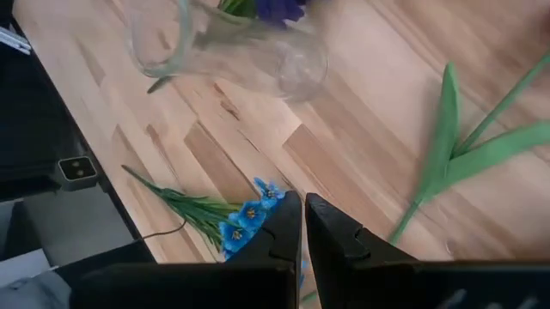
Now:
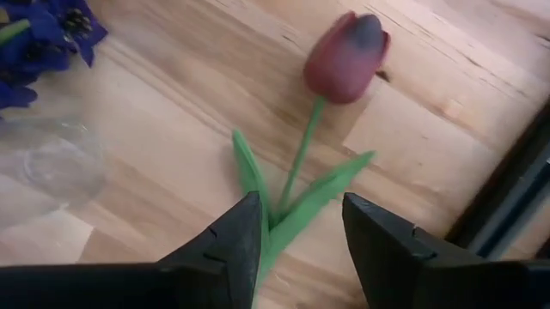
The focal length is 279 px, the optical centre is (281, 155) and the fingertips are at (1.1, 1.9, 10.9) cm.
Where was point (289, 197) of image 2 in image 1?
[479, 137]
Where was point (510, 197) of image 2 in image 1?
out of view
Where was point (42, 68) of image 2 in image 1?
out of view
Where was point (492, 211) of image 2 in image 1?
out of view
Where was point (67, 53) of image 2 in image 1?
out of view
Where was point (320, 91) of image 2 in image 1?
out of view
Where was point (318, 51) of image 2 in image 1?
out of view
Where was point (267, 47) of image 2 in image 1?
out of view
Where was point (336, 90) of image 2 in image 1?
out of view
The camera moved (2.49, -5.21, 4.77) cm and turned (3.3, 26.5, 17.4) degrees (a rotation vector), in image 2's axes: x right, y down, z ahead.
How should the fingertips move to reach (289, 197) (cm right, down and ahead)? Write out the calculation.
In image 1: (479, 137)
Lens distortion: small
Without the rotation = (479, 137) rotated by (-3.3, -26.5, -17.4) degrees = (316, 124)
Disparity in y = 124 - 197 = -73 px
Pixels from centre = 124 - 155 = -31 px
Depth = (focal length × move down - pixels from centre × move ahead) / disparity = (279 × (-5.21) - (-31) × 4.77) / (-73) = (-1453.59 - (-147.87)) / (-73) = -1305.72 / (-73) = 17.9 cm
Right of the camera = (x - centre x) × depth / focal length = (289 - 281) × 17.9 / 279 = 0.5 cm
Down from the camera = (y - centre y) × depth / focal length = (197 - 155) × 17.9 / 279 = 2.7 cm
Offset = (right, down, depth) - fingertips = (0.5, 2.7, 17.9) - (1.1, 1.9, 10.9) = (-0.6, 0.8, 7.0) cm
Between the fingers? no
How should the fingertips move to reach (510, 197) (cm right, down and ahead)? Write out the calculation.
In image 1: out of view, so can't triangulate
Estimated depth ≈ 15.9 cm
Right of the camera = (x - centre x) × depth / focal length = (510 - 281) × 15.9 / 279 = 13.1 cm
Down from the camera = (y - centre y) × depth / focal length = (197 - 155) × 15.9 / 279 = 2.4 cm
Offset = (right, down, depth) - fingertips = (13.1, 2.4, 15.9) - (1.1, 1.9, 10.9) = (12.0, 0.5, 5.0) cm
Between the fingers? no
